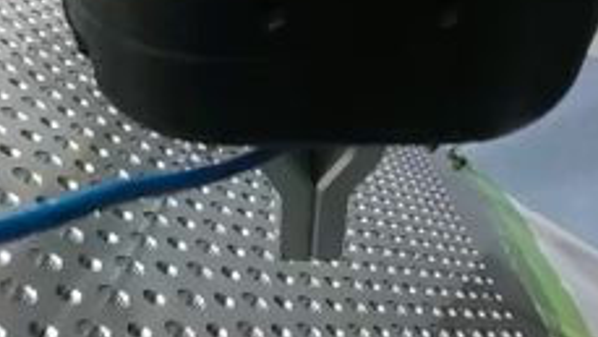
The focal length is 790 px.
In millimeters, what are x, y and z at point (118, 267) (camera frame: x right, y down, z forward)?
(-50, 28, 218)

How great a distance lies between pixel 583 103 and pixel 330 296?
3.062 feet

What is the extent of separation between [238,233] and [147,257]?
6.1 centimetres

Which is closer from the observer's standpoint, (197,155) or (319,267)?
(319,267)

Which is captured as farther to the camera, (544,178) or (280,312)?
(544,178)

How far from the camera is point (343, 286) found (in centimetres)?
30.1

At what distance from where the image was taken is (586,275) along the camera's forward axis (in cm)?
60.2

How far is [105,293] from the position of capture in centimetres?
20.5

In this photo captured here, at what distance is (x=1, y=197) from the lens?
219mm

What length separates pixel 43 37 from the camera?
36.9cm

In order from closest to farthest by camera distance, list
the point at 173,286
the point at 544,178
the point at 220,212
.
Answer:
the point at 173,286
the point at 220,212
the point at 544,178

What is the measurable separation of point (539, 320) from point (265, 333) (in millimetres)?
224

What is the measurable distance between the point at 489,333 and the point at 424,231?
0.103 metres

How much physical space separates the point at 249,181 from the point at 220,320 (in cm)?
13.6

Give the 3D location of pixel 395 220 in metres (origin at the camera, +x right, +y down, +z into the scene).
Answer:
(0.052, 0.028, 0.431)

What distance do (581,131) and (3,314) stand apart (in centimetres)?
100.9

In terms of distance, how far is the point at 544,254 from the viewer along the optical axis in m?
0.576

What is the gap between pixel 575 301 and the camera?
0.501m

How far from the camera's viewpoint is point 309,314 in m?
0.261

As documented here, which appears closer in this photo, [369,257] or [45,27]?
[369,257]

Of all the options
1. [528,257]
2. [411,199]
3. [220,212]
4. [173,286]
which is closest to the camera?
[173,286]

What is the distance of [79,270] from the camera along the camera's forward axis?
20.5 centimetres

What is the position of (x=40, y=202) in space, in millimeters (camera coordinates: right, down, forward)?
(-76, 10, 230)
